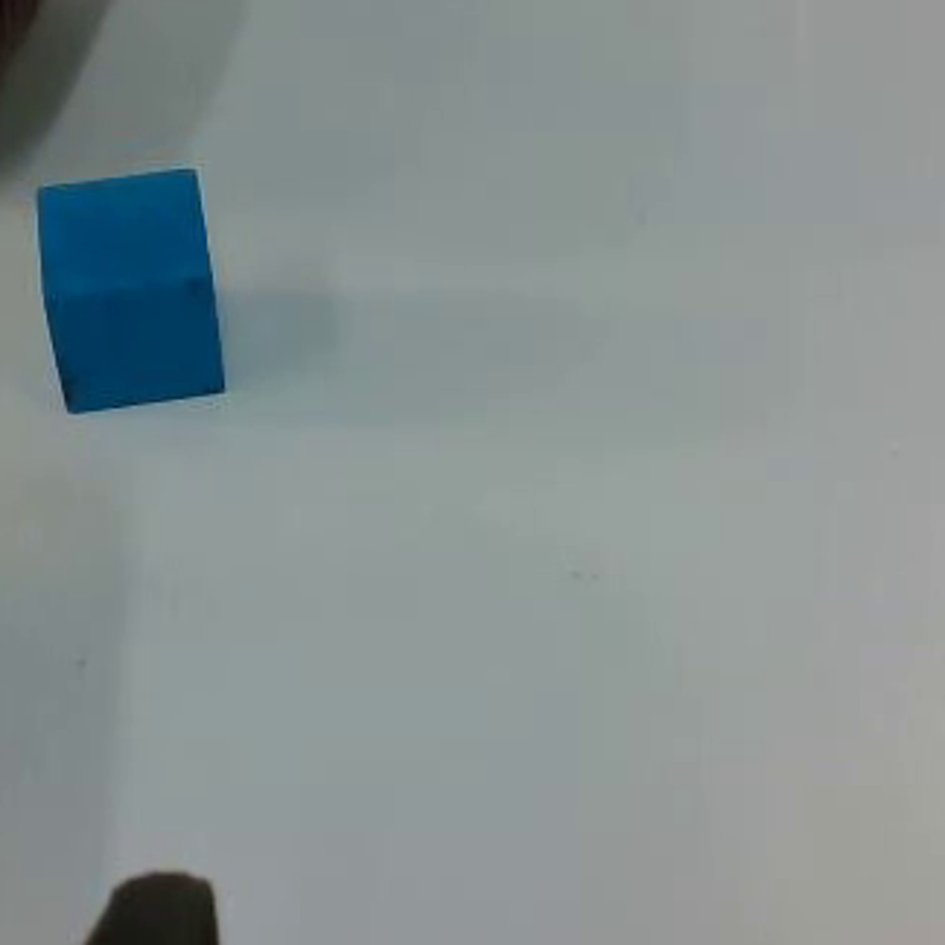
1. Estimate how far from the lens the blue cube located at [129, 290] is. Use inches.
about 19.7 in
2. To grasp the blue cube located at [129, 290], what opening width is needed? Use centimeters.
about 4.8 cm
